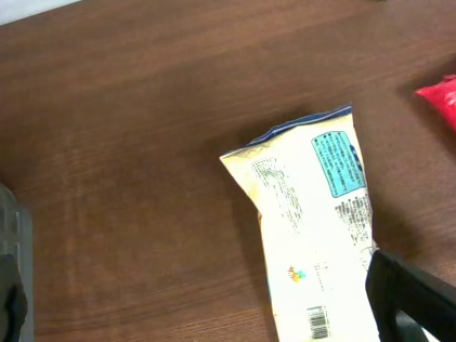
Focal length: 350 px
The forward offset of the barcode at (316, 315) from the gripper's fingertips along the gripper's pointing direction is 0.138 meters.
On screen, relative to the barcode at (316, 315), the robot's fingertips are higher.
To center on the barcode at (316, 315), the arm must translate right.
